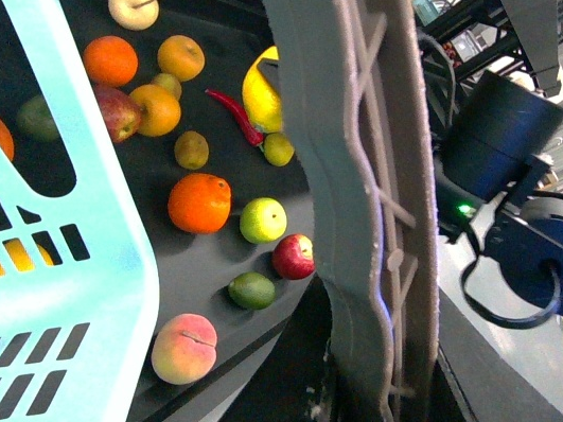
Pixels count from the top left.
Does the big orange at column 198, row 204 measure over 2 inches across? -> Yes
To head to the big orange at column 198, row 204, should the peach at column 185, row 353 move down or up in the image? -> Up
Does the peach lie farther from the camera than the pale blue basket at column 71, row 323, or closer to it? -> Farther
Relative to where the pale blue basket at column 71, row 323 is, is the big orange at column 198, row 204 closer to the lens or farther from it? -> Farther
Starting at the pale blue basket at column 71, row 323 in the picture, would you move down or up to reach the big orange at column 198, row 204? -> Up
